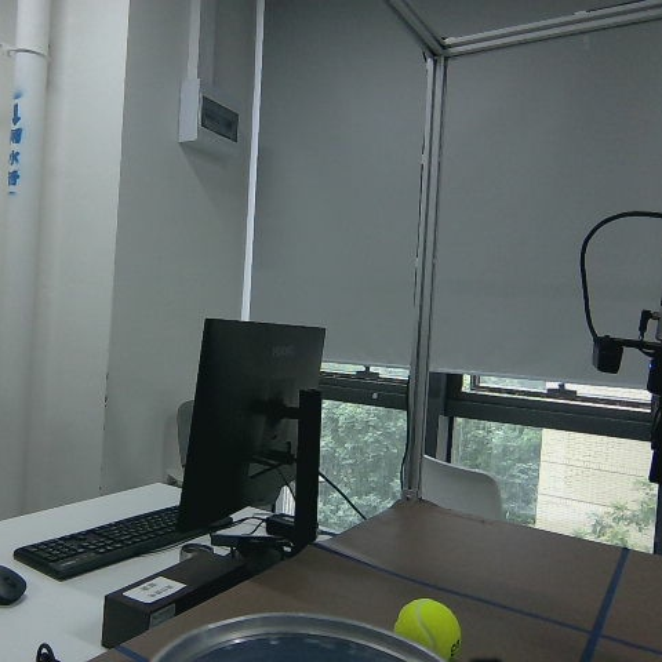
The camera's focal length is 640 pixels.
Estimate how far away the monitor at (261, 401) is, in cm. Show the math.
Physical span: about 31.5 cm
Edge pixels: (249, 505), (271, 323)
Apparent span = sqrt((271 - 249)^2 + (505 - 323)^2) = 183 px
Distance from the camera = focal length * physical span / apparent span = 640 * 31.5 / 183 = 110.2 cm
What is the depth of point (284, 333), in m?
1.161
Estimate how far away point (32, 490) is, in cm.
241.4
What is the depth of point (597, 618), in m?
0.802
